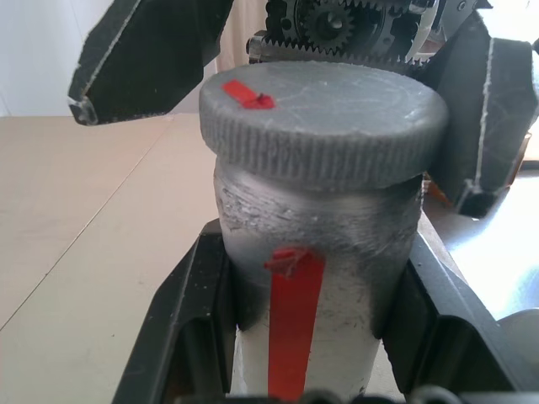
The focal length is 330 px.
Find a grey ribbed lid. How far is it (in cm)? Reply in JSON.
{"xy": [349, 146], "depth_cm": 5.1}
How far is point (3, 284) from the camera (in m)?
0.302
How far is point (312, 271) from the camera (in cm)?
6.0
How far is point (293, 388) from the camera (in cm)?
8.1
